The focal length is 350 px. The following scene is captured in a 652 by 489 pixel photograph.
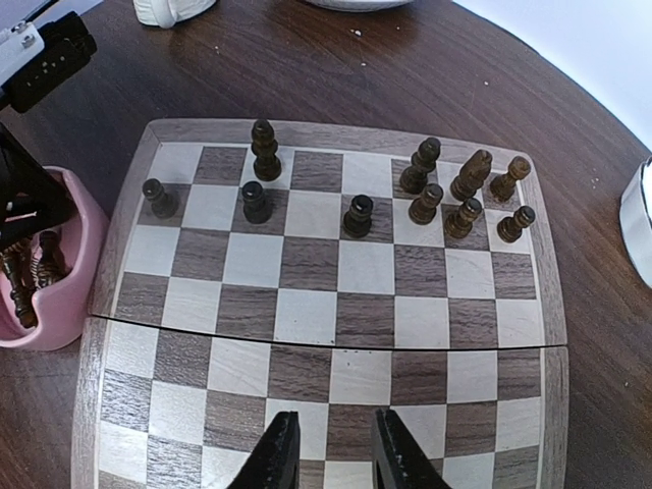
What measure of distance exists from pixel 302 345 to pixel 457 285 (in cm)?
9.1

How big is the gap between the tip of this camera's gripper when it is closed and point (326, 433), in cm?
7.1

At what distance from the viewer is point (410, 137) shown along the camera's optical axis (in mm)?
224

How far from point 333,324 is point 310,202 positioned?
0.071m

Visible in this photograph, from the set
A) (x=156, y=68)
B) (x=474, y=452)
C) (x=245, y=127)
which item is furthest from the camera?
(x=156, y=68)

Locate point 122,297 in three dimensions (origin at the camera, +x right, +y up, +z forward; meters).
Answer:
(-0.117, -0.031, 0.169)

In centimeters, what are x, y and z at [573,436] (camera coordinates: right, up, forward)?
(16.8, -13.5, 17.3)

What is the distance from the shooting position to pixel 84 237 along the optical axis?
164 mm

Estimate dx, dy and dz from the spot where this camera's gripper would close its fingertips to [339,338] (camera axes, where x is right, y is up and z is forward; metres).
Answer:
(0.003, 0.006, 0.078)

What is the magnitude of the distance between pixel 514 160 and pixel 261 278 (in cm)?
16.4

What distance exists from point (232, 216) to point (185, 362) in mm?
85

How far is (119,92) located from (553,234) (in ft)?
1.301

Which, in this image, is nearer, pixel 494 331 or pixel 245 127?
pixel 494 331

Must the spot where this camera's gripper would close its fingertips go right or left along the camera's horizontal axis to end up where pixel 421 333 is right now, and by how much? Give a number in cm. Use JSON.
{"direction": "right", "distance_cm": 4.6}

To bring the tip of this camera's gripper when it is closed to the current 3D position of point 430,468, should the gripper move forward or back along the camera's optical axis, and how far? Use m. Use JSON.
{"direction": "back", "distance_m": 0.031}

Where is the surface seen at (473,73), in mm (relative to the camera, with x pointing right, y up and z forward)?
(141, 167, 297)

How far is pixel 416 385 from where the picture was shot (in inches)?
6.39

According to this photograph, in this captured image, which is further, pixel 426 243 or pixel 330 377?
pixel 426 243

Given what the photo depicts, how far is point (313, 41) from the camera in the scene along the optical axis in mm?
297

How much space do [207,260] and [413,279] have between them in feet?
0.370

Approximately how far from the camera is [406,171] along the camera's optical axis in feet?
0.649

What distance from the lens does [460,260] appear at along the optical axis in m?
0.191

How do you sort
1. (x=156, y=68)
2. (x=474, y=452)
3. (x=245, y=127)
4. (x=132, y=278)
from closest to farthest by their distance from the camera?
(x=474, y=452), (x=132, y=278), (x=245, y=127), (x=156, y=68)

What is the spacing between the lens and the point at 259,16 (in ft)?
1.027

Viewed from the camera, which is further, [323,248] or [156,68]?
[156,68]

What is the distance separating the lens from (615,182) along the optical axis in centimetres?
26.2

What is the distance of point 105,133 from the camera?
0.796 ft
